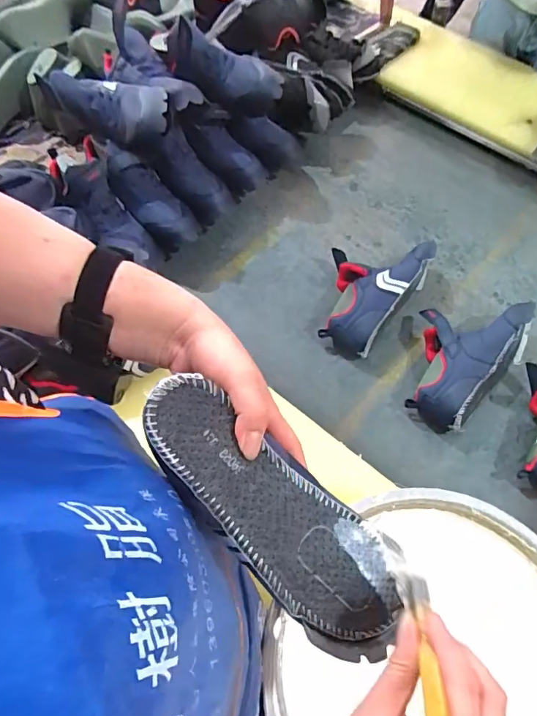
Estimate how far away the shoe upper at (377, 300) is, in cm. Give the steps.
Edges: (331, 250), (436, 250)
Actual span ~ 17.8 cm
Span in the image = 436 - 331 = 105 px
Focal length ~ 450 px
Distance = focal length * actual span / span in the image = 450 * 17.8 / 105 = 76.3 cm
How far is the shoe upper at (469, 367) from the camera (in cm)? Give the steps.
Edges: (436, 310), (437, 432)
Actual span ~ 19.5 cm
Span in the image = sqrt((437 - 436)**2 + (432 - 310)**2) = 122 px
Distance = focal length * actual span / span in the image = 450 * 19.5 / 122 = 71.9 cm
